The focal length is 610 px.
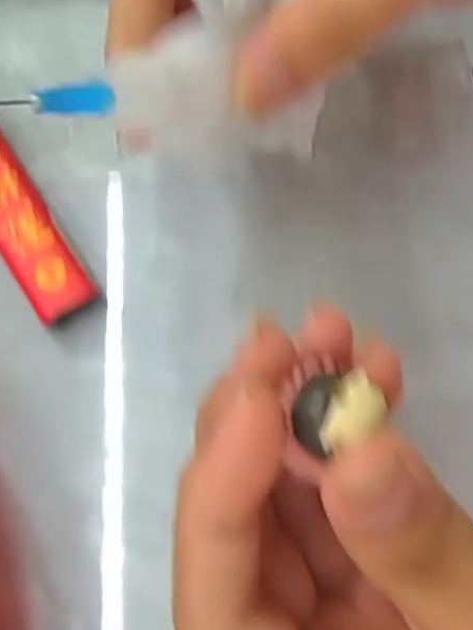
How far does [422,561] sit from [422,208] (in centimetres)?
11.2

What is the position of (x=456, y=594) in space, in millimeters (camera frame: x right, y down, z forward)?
(35, 44, 101)

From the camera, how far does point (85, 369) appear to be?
16.8 cm

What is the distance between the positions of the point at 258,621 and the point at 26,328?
0.102 meters

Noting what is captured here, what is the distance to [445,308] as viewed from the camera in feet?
0.573

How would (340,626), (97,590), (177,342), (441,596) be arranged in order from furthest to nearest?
(177,342) → (97,590) → (340,626) → (441,596)

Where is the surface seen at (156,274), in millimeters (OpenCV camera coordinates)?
(-24, -12, 177)

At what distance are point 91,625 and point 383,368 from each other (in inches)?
3.80

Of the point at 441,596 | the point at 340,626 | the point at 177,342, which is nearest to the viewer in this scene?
the point at 441,596

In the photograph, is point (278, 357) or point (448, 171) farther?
point (448, 171)

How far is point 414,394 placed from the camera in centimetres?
16.6

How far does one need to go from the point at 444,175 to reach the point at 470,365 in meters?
0.058

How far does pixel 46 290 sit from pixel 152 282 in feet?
0.099

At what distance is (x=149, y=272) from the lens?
177 millimetres

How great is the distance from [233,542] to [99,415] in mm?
74

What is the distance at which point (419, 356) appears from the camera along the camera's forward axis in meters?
0.169

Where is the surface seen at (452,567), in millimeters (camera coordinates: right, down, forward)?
(34, 40, 102)

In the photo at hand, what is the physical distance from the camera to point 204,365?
17.0 cm

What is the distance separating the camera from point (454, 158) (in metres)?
0.186

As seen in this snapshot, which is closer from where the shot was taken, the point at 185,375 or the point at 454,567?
the point at 454,567

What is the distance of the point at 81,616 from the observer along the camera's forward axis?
5.91 inches

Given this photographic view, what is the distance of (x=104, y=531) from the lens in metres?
0.155

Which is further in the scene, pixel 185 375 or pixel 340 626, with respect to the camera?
pixel 185 375
